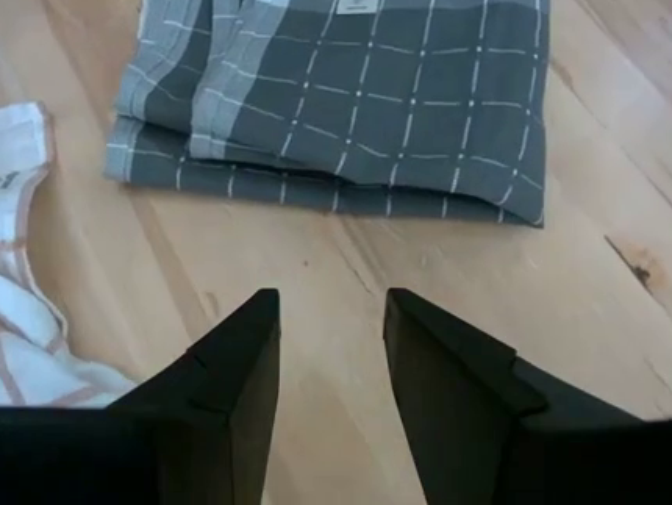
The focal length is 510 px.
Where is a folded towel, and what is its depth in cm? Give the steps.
Pixel: (394, 83)
Edge pixels: (124, 72), (545, 85)
Size in pixels = sqrt((545 - 124)^2 + (85 - 72)^2) = 421 px
Actual size: about 23.8 cm
Distance from the camera = focal length * actual size / size in pixels = 510 * 23.8 / 421 = 28.8 cm
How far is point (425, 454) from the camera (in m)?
0.084
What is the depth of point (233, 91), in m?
0.279
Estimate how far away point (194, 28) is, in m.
0.342
